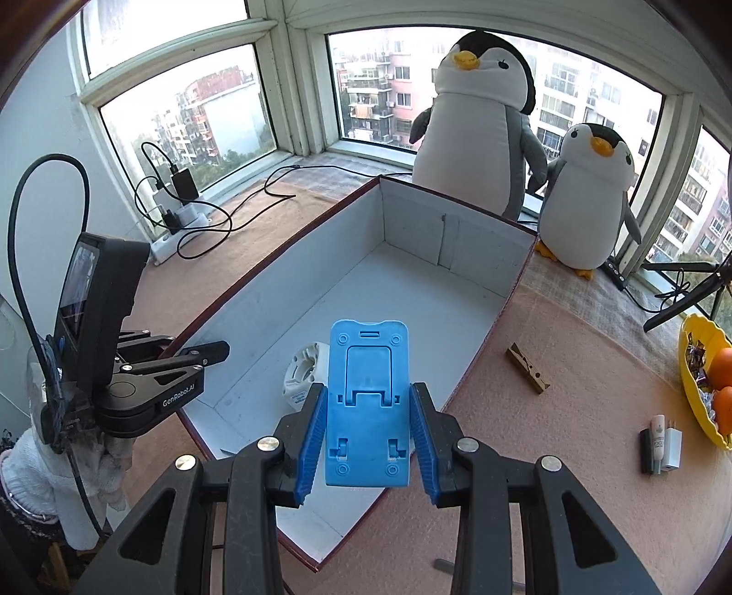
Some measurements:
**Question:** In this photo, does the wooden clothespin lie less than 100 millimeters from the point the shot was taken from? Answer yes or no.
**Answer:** no

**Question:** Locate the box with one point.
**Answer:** (412,292)

